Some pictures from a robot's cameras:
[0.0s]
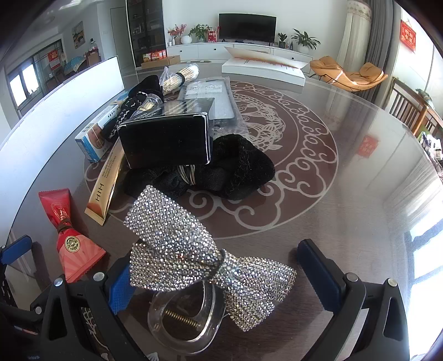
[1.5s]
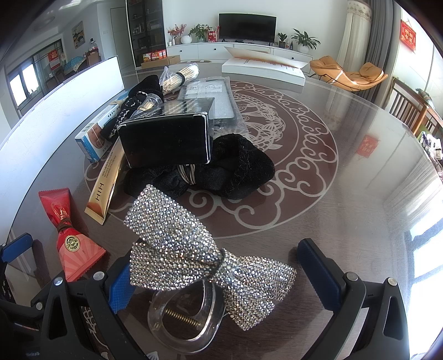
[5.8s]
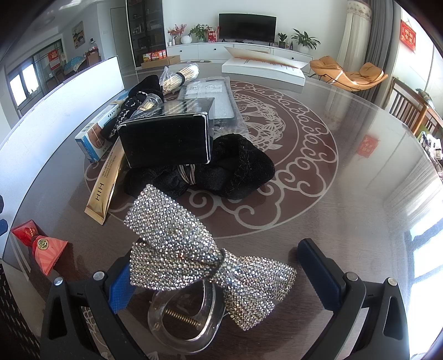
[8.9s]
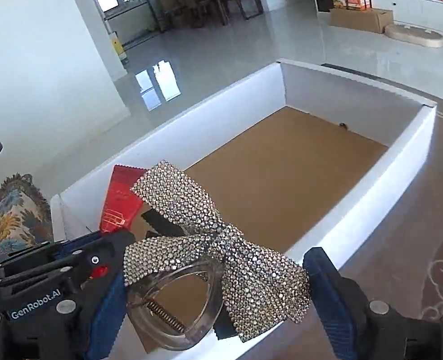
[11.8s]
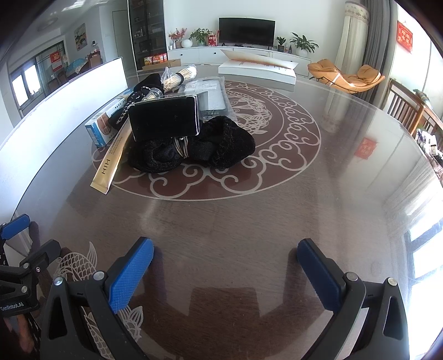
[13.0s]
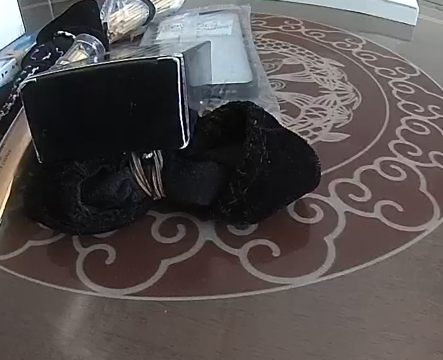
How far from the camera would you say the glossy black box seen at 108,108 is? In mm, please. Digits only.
126
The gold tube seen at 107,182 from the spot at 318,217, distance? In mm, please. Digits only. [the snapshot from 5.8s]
187
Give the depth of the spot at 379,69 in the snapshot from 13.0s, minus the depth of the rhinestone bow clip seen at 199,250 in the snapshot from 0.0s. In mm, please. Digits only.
205
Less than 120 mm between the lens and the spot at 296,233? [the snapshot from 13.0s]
No
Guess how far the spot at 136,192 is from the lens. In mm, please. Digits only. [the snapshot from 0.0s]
114
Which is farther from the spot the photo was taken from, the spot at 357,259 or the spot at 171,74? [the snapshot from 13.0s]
spot at 357,259
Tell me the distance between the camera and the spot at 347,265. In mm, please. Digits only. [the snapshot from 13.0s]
140
